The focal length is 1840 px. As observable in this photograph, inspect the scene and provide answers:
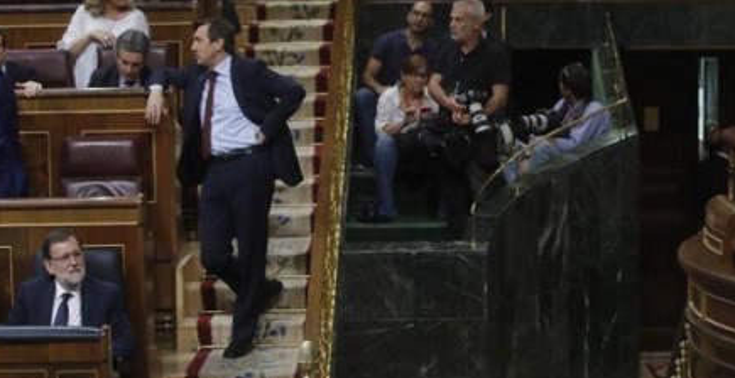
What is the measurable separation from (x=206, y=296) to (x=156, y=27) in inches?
56.5

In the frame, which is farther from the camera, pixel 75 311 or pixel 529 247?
pixel 529 247

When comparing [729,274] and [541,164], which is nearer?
[729,274]

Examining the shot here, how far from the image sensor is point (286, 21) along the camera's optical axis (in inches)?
369

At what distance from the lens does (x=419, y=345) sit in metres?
7.43

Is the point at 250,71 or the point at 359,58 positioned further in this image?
the point at 359,58

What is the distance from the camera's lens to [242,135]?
6.57 m

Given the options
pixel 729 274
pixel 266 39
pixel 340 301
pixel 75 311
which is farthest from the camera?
pixel 266 39

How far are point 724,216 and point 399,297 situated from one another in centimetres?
344

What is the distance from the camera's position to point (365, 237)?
793 centimetres

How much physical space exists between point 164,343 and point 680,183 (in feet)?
17.7

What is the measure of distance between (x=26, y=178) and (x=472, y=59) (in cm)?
230

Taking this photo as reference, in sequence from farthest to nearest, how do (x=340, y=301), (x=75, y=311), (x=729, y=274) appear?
1. (x=340, y=301)
2. (x=75, y=311)
3. (x=729, y=274)

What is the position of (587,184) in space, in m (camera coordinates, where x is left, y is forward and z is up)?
(-0.99, 8.31, 0.02)

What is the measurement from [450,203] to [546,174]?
0.49 m

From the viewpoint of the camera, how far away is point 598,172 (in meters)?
8.33

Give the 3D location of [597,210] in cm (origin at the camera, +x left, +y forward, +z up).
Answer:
(-104, 832, -10)

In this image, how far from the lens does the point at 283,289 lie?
7.04 meters

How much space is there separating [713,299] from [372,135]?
4405mm

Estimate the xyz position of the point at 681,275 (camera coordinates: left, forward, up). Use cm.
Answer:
(-195, 1140, -54)

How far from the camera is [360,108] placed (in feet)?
27.5

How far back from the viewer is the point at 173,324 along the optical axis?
672cm

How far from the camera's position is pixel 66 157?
6.71 m
